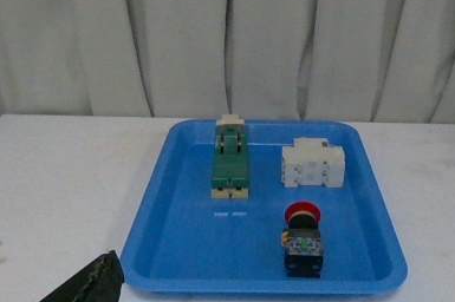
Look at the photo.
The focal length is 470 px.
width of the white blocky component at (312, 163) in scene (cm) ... 8
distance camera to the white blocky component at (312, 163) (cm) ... 57
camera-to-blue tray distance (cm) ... 49
